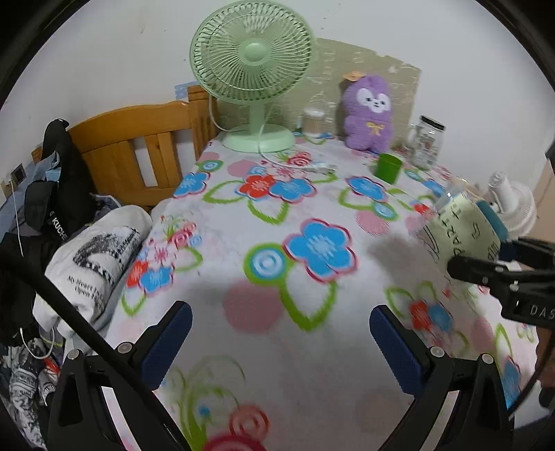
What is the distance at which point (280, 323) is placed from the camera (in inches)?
7.09

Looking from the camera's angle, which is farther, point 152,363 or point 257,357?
point 257,357

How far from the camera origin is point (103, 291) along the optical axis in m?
0.268

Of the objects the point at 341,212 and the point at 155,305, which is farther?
the point at 341,212

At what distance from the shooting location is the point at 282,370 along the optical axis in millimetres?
150

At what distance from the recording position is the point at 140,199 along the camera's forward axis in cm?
65.4

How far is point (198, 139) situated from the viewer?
0.510 metres

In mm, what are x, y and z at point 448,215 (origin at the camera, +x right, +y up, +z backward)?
(129, 21, -124)

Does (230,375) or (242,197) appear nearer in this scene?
(230,375)

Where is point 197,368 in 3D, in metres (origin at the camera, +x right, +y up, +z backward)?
(-0.068, -0.104, -0.145)

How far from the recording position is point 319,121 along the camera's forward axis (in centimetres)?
48.0

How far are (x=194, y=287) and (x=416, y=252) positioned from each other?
0.277 metres

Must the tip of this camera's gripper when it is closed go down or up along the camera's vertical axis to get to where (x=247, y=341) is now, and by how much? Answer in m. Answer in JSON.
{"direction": "down", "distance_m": 0.050}

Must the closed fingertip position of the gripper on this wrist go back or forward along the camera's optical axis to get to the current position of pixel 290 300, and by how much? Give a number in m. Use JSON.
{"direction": "forward", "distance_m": 0.067}

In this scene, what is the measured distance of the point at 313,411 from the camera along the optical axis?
126 mm

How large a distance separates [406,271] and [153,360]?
259mm

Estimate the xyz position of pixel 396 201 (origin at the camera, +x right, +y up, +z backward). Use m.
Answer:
(0.202, 0.070, -0.326)

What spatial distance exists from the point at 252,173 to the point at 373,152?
1.097 feet

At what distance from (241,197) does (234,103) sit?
19.5 cm

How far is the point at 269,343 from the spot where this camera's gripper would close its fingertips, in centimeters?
6.3

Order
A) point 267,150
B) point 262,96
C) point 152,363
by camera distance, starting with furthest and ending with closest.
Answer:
point 267,150
point 262,96
point 152,363

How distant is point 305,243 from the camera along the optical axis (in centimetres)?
24.9

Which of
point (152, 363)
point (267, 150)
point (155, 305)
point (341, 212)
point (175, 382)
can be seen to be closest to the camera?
point (152, 363)

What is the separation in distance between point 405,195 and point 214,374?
40.2 centimetres

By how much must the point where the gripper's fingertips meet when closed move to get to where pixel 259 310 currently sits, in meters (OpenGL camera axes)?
(-0.018, -0.028, -0.057)

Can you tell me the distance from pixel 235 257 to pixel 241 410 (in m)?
0.154

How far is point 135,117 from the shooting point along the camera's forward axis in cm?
43.3
